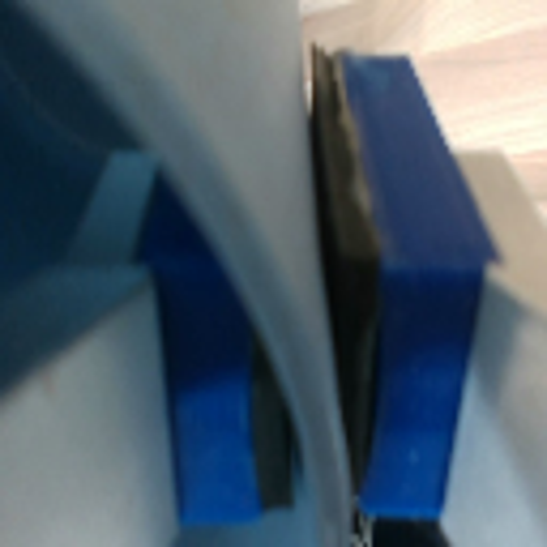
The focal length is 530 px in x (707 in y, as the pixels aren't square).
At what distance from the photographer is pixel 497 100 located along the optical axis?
391 mm

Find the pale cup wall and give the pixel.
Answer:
[275, 237]

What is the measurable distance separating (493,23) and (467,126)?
0.056m

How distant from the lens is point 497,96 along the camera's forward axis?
1.281 feet

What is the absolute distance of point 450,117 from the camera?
1.322 feet

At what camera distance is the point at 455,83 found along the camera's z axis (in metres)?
0.395

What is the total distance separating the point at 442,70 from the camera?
0.394 metres

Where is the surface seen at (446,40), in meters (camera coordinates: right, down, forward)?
(0.126, -0.127, 0.389)

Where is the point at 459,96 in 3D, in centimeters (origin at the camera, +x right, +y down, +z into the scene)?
(13.8, -9.8, 39.7)

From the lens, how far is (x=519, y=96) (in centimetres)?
38.6

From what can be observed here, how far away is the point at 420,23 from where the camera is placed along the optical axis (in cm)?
39.2

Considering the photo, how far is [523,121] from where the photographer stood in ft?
1.281
